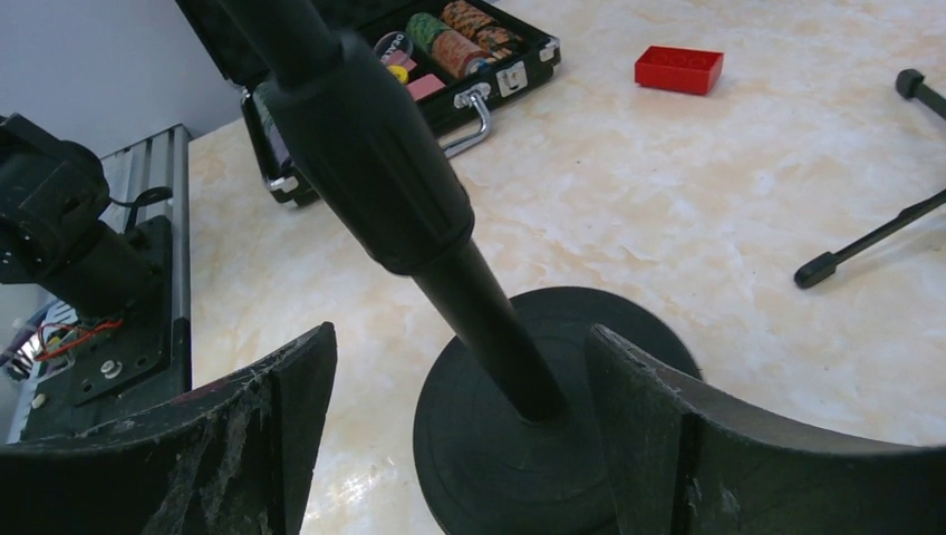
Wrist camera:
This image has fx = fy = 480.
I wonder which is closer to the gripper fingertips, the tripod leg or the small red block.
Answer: the tripod leg
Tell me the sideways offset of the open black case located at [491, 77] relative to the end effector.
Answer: 2.1 cm right
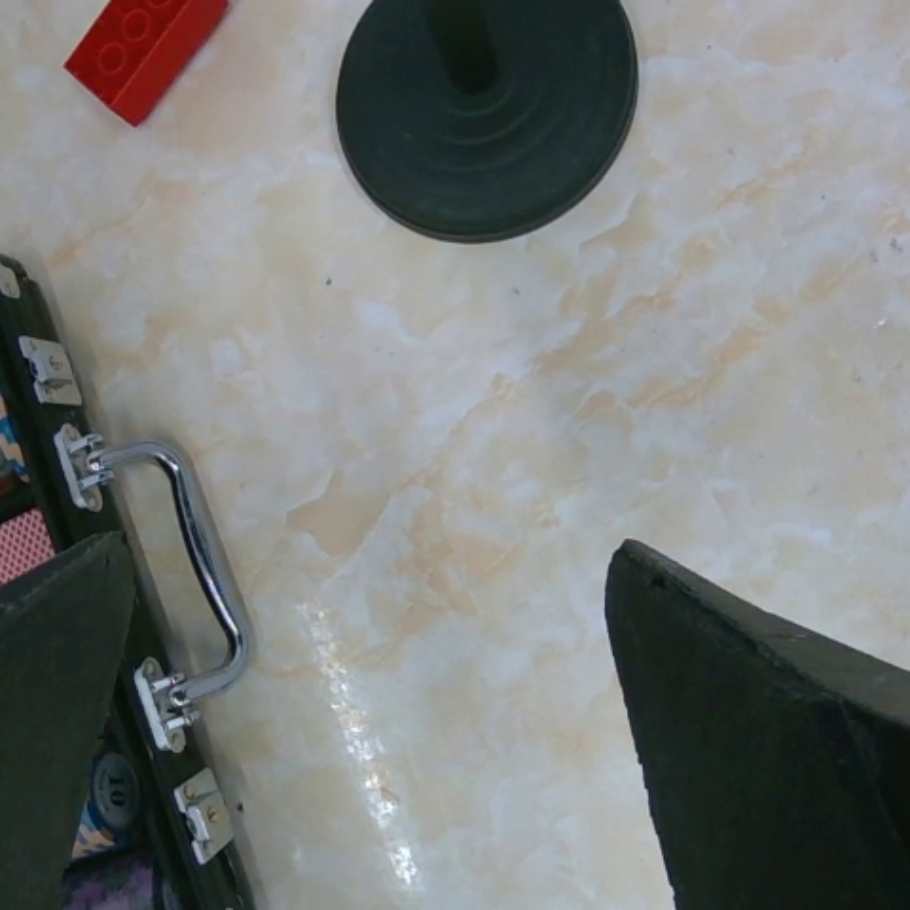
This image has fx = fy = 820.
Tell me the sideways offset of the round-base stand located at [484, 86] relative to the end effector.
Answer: 4.3 cm right
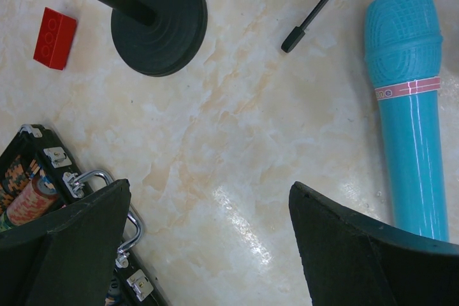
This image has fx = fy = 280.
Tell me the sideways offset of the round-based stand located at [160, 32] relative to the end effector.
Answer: 4.6 cm left
